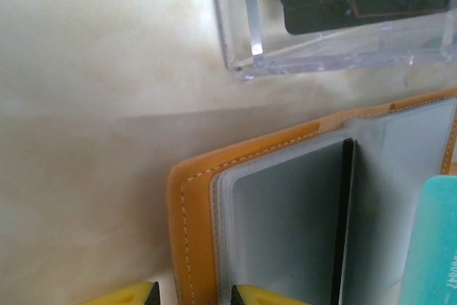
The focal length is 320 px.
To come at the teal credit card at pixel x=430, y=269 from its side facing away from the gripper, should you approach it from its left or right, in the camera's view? right
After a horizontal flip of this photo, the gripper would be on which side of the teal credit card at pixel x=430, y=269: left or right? right
